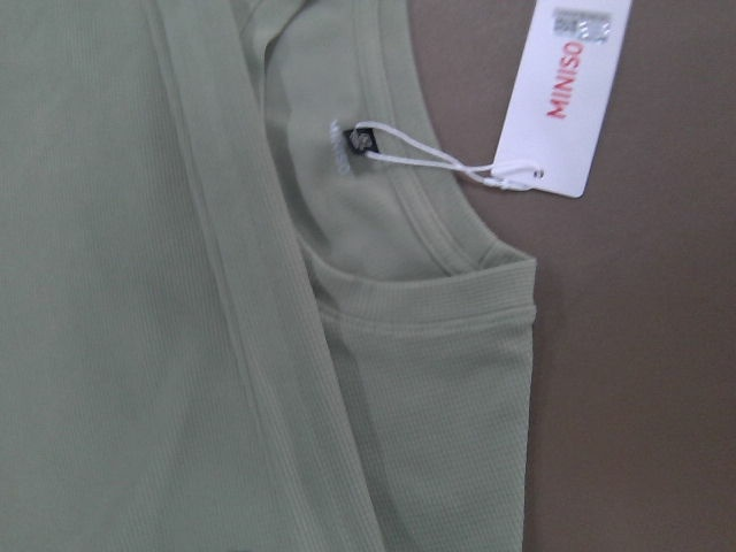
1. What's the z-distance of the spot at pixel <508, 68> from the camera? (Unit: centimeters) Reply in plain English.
24.1 centimetres or so.
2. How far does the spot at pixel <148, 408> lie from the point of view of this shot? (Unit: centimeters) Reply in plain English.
Roughly 25.2 centimetres from the viewpoint.
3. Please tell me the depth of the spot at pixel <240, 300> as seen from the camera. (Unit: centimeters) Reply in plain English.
Looks like 25.0 centimetres.
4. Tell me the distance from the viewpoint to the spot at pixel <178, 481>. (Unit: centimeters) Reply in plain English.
Depth: 24.4 centimetres.
